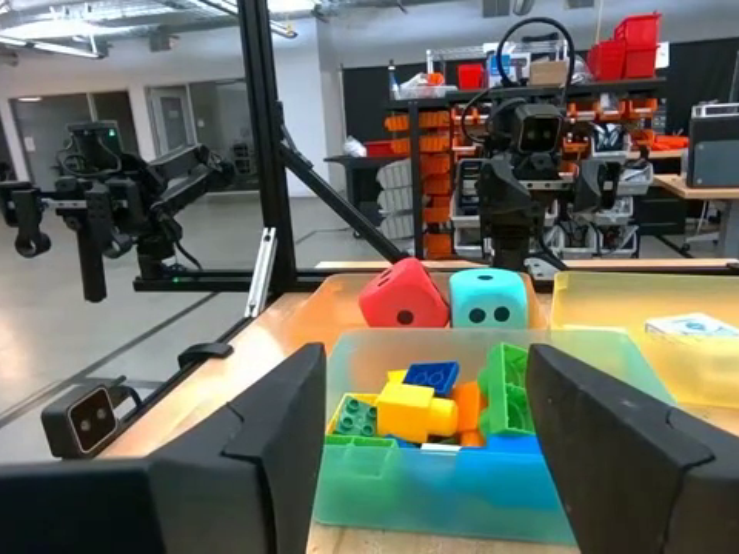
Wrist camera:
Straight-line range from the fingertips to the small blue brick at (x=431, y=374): 29 cm.
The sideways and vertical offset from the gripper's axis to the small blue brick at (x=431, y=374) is 3 cm to the right and 15 cm down.
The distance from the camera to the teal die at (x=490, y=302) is 52 cm.
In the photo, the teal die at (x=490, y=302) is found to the right of the gripper.
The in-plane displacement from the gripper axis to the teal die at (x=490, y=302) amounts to 10 cm to the right and 14 cm down.
